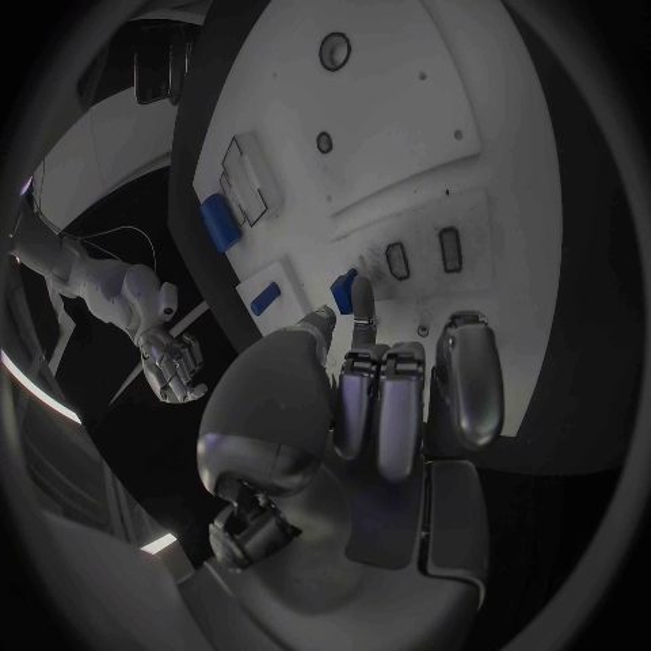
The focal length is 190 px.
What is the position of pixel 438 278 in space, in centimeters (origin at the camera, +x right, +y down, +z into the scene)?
(7.3, -2.6, 10.8)

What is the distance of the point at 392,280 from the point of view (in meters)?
0.131

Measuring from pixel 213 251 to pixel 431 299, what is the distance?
375mm

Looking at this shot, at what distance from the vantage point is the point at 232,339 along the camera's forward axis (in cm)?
53.9

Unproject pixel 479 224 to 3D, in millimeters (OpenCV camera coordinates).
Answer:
(84, -46, 76)

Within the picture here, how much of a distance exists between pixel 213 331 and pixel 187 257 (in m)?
0.814

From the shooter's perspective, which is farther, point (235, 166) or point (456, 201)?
point (235, 166)

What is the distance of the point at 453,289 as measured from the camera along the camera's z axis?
105mm

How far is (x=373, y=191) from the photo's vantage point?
104 millimetres

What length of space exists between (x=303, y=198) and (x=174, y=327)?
1.253 metres

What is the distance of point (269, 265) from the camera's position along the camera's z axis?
0.202 metres

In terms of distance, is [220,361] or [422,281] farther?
[220,361]

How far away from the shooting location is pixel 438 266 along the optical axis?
0.105m

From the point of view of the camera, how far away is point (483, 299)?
10.1 cm

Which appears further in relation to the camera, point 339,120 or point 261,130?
point 261,130

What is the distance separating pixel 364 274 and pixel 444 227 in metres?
0.067

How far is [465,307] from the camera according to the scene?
0.110 meters
